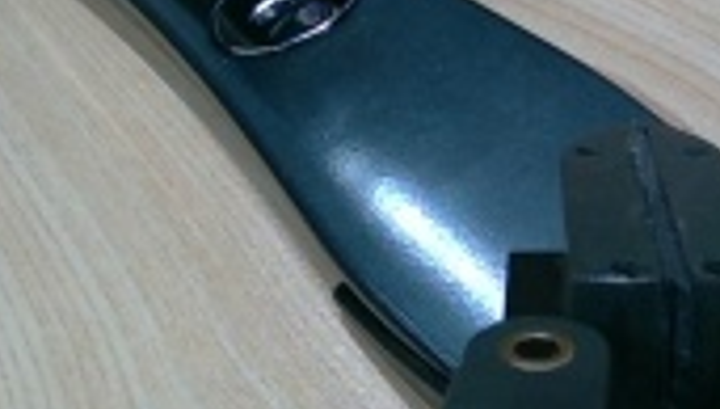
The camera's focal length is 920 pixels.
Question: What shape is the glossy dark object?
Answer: It is long, with smooth, gently curved sides.

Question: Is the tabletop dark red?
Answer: No, the surface is a pale wood-grain color.

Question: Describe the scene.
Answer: A glossy dark blue-green object with a shiny rounded part near the top edge lies on a pale wood-grain surface. Black gripper parts cover the lower right corner, and a bright reflection shows on the object.

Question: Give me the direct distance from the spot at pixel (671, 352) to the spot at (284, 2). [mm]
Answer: 104 mm.

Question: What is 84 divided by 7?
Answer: It's 12

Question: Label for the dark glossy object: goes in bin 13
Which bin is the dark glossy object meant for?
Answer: It is meant for bin 13.

